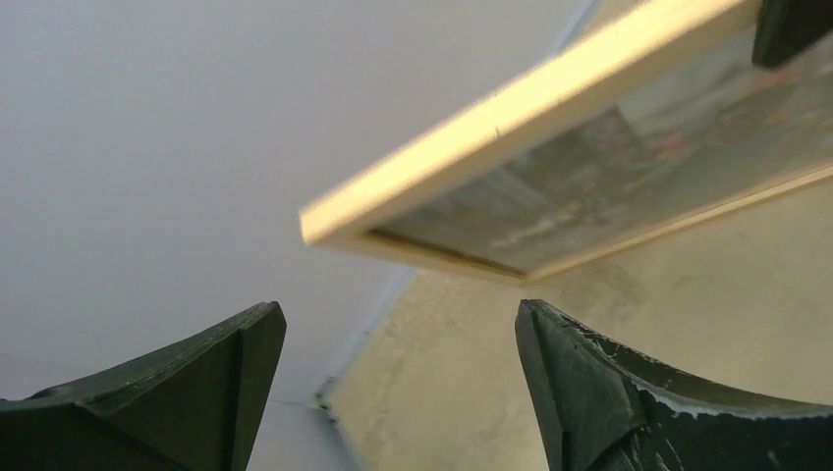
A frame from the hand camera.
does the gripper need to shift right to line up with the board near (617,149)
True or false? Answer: true
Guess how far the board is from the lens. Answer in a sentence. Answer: The board lies at roughly 25.4 centimetres from the camera.
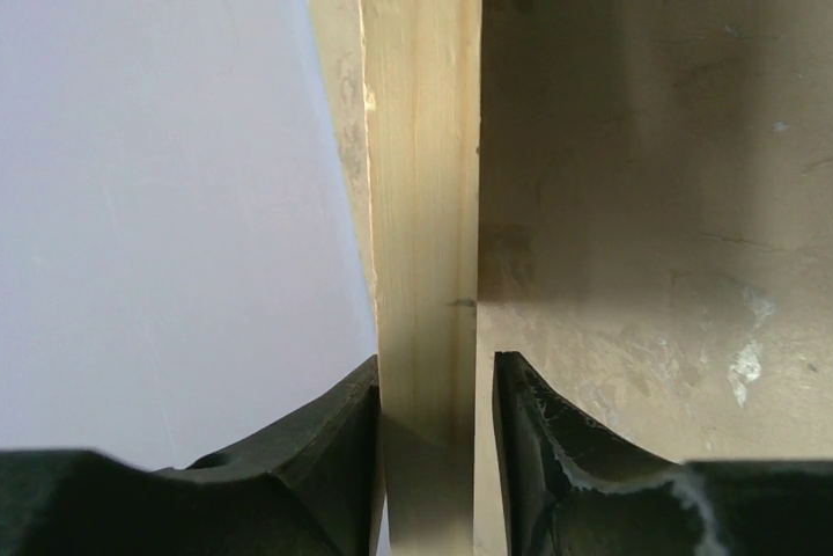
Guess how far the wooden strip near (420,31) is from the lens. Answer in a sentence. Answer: The wooden strip near (420,31) lies at roughly 9.0 centimetres from the camera.
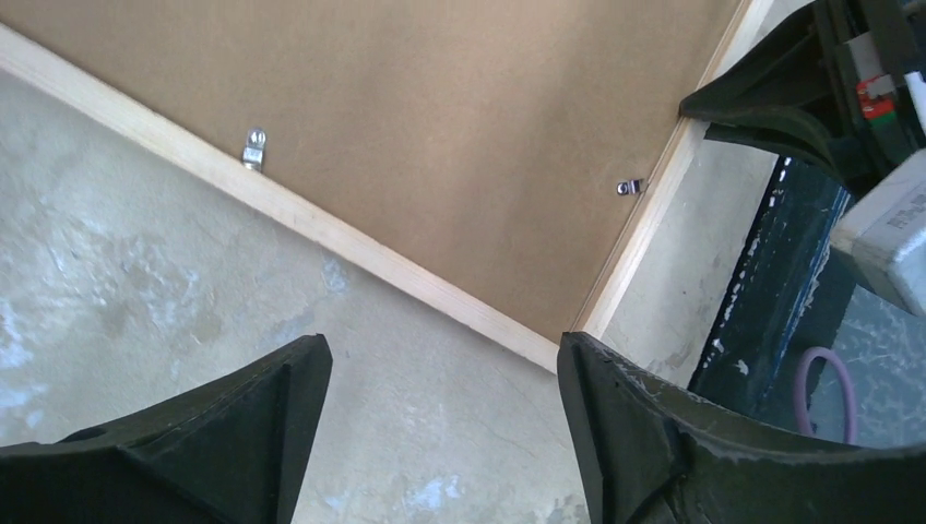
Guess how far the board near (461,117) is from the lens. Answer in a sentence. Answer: The board lies at roughly 24.5 centimetres from the camera.
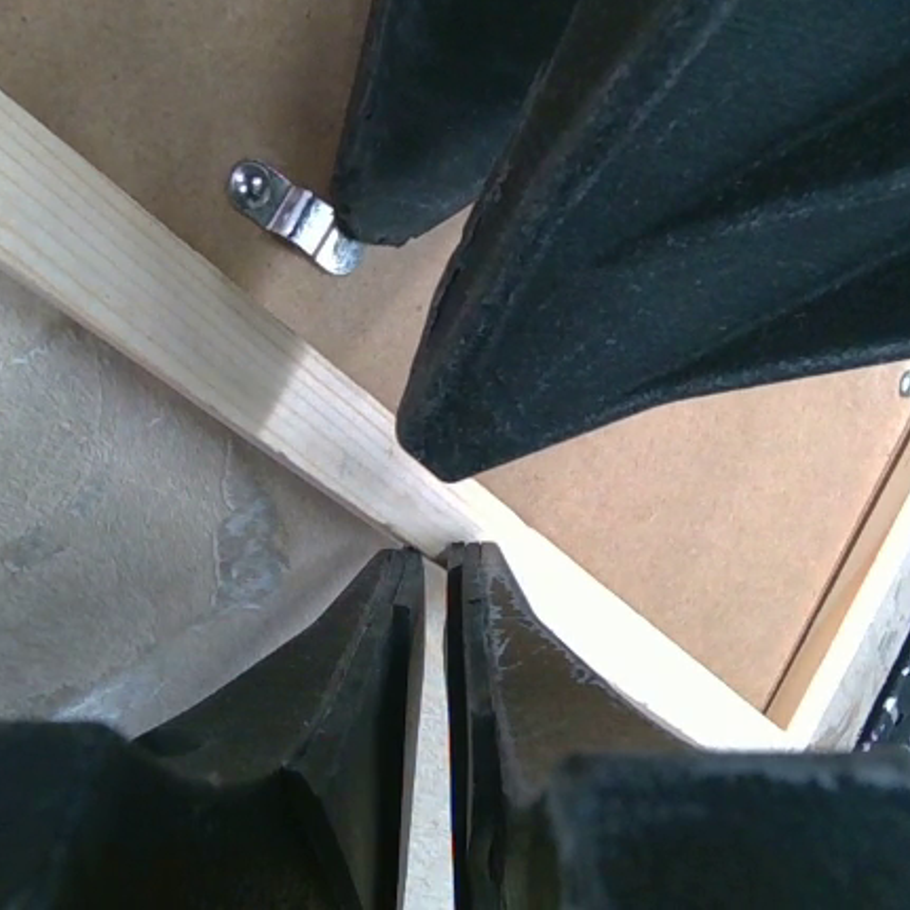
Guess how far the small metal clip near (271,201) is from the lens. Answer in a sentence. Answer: The small metal clip near (271,201) lies at roughly 12.4 centimetres from the camera.
